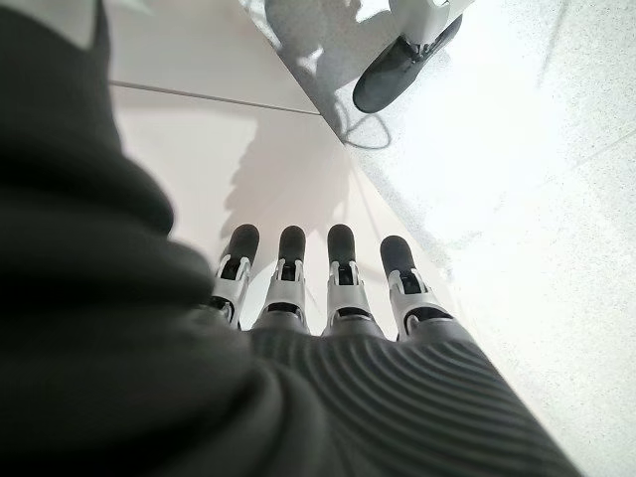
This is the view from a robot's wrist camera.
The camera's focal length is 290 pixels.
How far from the camera would you say the spot at pixel (571,173) is? (in m)
0.417 m.
Calculate the distance from the spot at pixel (456,162) to the spot at pixel (571,173). (in m)
0.153 m.
what is distance of the spot at pixel (362,147) to the camera
(in m)
0.493 m.
What is the true 3D distance from the spot at pixel (398,56) to the spot at pixel (362,147)? (in m)
0.136 m.
distance from camera to the spot at pixel (433,226)? (in m)
0.492 m.
